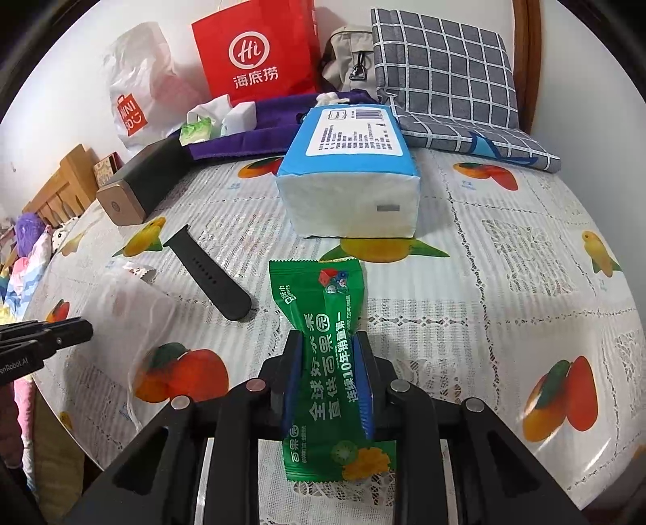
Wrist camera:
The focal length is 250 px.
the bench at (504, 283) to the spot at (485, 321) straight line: 4 cm
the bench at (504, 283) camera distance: 14 cm
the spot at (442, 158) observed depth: 24 cm
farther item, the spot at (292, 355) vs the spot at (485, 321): The spot at (485, 321)
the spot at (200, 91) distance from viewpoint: 40 cm
